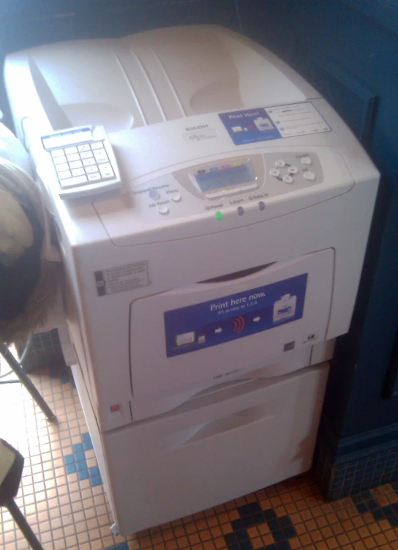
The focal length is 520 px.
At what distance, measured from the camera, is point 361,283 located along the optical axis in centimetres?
91

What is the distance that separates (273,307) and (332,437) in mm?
473

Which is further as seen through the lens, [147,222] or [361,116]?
[361,116]

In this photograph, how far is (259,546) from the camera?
1146mm

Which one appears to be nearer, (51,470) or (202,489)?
(202,489)

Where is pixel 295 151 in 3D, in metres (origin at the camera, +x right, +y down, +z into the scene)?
(0.14, -0.18, 0.75)

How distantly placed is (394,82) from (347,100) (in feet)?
0.35

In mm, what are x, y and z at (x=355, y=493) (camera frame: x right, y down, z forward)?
(373, 521, 1242)

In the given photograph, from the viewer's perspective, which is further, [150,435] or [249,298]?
[150,435]

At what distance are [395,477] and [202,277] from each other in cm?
87

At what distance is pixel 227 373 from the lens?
0.88 meters

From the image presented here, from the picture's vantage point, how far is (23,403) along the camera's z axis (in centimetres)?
145

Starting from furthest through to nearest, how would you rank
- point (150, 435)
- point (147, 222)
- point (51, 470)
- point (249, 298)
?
point (51, 470) > point (150, 435) > point (249, 298) > point (147, 222)

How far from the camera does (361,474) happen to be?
120 centimetres

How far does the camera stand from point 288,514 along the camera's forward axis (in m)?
1.20

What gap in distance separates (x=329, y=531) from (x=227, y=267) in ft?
2.56

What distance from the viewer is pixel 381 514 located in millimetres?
1204

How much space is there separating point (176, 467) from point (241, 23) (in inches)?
36.9

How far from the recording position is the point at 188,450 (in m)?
1.00

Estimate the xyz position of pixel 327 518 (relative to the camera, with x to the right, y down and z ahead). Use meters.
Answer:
(0.30, 0.56, 1.20)

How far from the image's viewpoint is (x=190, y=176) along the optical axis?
0.71m

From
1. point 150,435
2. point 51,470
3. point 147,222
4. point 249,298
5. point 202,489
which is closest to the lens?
point 147,222

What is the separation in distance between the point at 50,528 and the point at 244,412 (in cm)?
54
